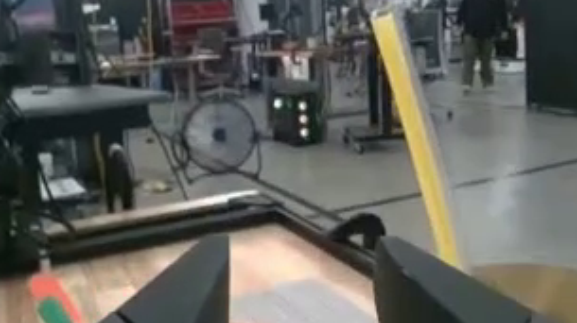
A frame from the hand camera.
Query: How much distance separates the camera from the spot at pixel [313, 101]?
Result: 4.597 metres
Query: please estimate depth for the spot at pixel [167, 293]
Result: 0.079 metres
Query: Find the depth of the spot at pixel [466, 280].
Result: 0.088 metres
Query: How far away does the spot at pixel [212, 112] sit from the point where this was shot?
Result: 4.211 metres
